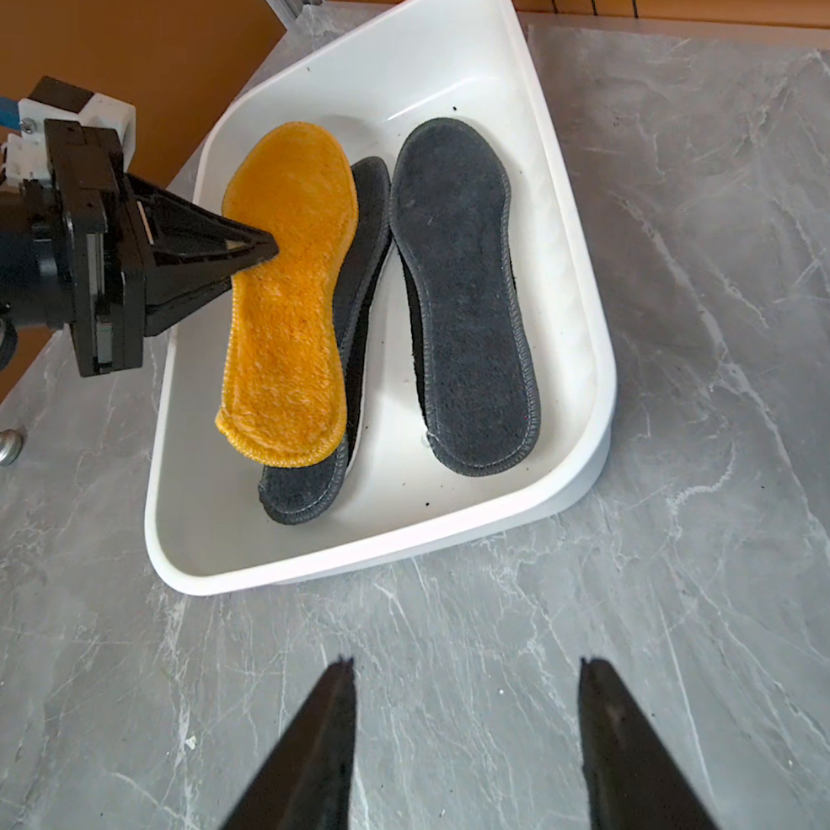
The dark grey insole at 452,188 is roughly 0.064 m across.
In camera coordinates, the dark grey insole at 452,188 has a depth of 0.377 m.
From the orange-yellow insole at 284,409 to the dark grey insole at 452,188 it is 0.183 m.
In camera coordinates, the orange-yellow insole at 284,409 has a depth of 0.278 m.
